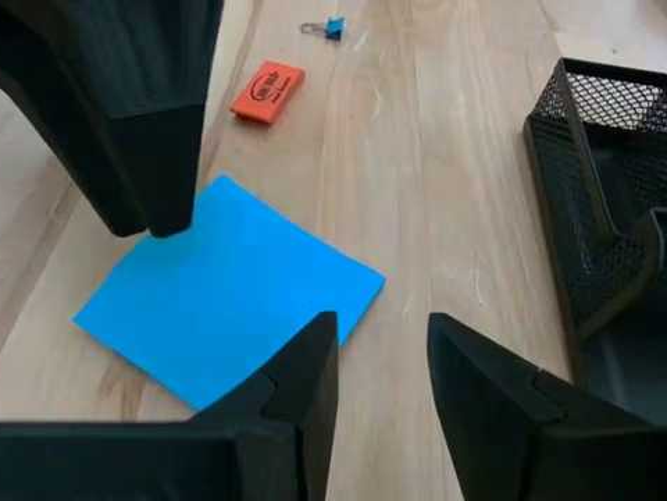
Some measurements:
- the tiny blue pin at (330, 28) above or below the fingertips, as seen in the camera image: Above.
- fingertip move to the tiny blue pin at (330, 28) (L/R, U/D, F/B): Left: 0.02 m, up: 0.09 m, forward: 0.19 m.
